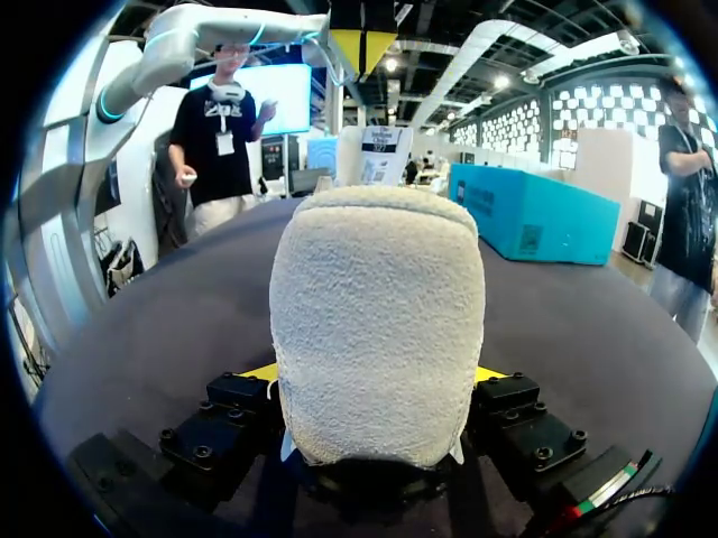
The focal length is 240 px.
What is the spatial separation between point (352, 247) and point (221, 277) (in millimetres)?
296

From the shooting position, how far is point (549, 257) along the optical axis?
32.3 cm

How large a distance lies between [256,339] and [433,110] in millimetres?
8286

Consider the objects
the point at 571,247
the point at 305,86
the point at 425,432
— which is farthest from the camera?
the point at 305,86

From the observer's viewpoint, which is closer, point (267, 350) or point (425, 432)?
point (425, 432)

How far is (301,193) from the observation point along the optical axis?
8.083ft

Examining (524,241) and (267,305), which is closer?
(267,305)

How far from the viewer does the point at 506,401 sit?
6.2 cm

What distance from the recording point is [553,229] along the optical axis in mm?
299

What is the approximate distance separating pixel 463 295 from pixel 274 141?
4945 millimetres

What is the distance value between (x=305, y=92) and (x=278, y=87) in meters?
0.23

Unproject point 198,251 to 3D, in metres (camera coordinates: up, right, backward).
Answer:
(0.046, -0.340, -0.361)

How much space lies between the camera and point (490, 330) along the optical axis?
190 millimetres

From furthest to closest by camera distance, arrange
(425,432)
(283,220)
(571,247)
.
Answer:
1. (283,220)
2. (571,247)
3. (425,432)

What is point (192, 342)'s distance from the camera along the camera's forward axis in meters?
0.16

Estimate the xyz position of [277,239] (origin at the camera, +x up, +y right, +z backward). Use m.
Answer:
(0.067, -0.179, -0.407)

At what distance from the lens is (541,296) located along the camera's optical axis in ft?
0.78

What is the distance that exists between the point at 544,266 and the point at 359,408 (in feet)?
1.28

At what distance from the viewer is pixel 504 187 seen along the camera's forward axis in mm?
323

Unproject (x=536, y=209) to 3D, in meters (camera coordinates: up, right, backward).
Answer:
(0.101, 0.245, -0.286)

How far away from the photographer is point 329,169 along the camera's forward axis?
2805mm

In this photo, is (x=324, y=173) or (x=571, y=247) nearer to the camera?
(x=571, y=247)

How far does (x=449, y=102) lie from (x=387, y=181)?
844.7 cm
